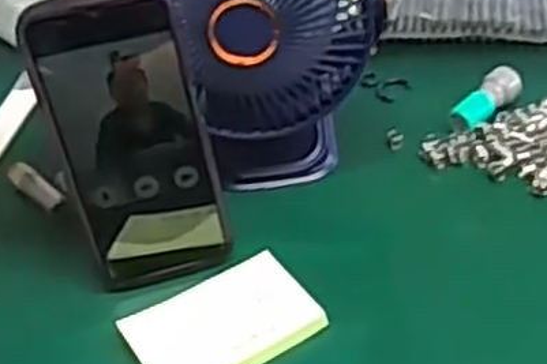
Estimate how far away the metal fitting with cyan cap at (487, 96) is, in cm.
63.3
